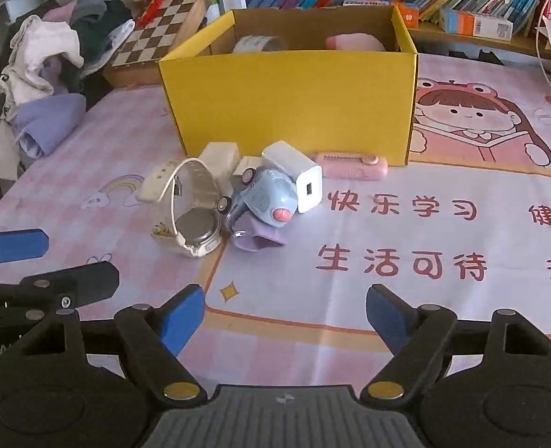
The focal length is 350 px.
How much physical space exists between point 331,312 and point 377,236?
0.256ft

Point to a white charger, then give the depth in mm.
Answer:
(295, 173), 273 mm

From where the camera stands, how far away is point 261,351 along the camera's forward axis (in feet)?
0.72

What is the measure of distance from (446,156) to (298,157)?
169 millimetres

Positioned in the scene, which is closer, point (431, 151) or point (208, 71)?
point (208, 71)

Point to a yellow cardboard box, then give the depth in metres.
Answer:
[289,102], 0.300 metres

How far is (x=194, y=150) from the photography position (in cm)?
37.0

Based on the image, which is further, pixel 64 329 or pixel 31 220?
pixel 31 220

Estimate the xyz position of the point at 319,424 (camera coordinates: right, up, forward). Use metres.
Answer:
(0.007, -0.032, 0.049)

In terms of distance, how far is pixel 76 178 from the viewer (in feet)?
1.28

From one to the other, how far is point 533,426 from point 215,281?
24.0cm

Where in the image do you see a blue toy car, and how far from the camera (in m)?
(262, 195), 0.247 m

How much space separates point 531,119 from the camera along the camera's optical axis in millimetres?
367

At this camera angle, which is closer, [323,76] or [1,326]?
[1,326]

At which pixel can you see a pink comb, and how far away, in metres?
(353,167), 0.314 metres

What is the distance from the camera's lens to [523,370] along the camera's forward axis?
2.07 inches

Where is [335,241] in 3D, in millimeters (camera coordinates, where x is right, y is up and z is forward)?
(48, -14, 275)

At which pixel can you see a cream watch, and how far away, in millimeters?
(185, 207), 304 millimeters

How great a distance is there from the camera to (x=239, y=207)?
10.10 inches

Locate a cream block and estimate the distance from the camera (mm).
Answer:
[219, 156], 306 mm

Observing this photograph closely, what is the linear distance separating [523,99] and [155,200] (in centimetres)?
52.4

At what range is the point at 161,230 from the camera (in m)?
0.24

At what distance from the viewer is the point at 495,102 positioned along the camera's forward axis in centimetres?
40.1
